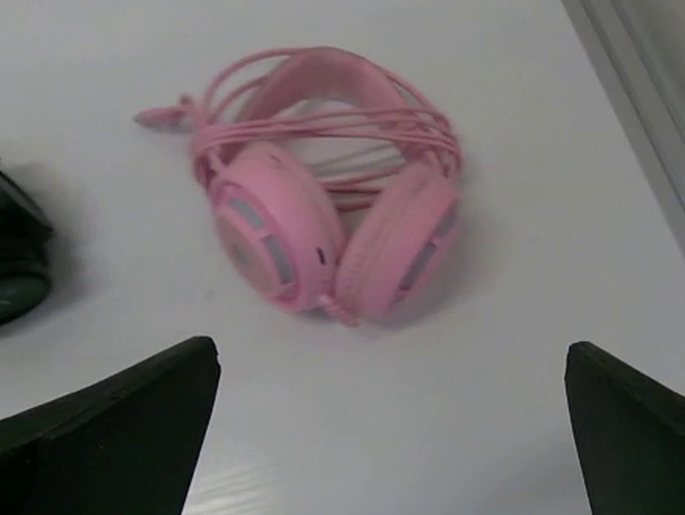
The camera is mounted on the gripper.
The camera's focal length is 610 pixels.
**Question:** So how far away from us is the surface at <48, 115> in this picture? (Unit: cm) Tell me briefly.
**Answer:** Roughly 49.2 cm from the viewpoint.

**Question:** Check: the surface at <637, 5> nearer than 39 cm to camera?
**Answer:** Nope.

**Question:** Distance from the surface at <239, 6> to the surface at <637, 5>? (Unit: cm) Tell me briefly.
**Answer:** Roughly 36.8 cm.

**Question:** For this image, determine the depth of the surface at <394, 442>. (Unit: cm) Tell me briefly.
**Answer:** About 39.5 cm.

